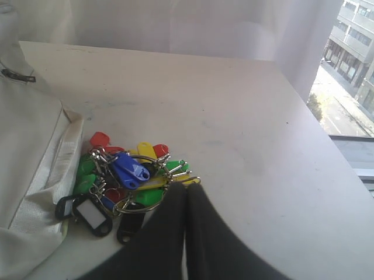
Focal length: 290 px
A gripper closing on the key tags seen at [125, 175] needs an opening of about 39mm.
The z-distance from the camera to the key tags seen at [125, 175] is 334mm.
